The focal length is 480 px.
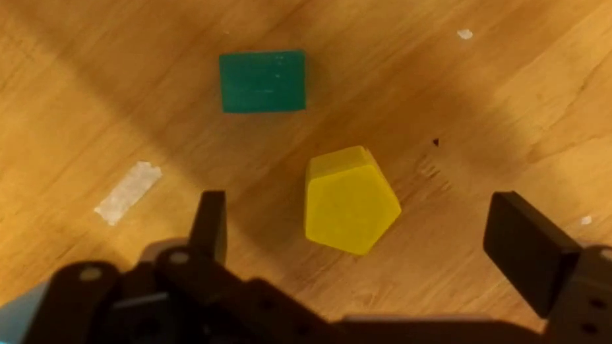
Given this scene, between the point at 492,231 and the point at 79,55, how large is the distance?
194mm

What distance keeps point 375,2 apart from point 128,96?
0.404 feet

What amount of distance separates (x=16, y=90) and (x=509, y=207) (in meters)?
0.223

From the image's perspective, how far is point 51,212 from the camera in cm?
24.4

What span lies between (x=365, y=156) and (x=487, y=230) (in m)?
0.061

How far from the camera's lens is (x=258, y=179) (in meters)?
0.238

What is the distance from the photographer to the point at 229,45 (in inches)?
8.73

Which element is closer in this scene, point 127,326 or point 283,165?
point 127,326

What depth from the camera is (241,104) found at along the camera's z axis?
0.193m

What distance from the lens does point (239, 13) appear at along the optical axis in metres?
0.218

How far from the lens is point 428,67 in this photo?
22.3cm

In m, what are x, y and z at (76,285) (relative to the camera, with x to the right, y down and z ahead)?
(-0.048, 0.024, 0.098)

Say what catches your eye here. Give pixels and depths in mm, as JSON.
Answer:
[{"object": "pentagonal yellow block", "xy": [352, 207], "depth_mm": 196}, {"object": "dark green block", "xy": [263, 82], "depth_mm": 191}]

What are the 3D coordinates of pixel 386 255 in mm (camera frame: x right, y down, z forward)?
(40, 42, 247)

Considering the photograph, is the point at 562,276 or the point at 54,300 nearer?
the point at 54,300

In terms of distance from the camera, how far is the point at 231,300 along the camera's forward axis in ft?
0.296

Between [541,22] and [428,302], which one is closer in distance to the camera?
[541,22]

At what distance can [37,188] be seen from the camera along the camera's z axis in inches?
9.49
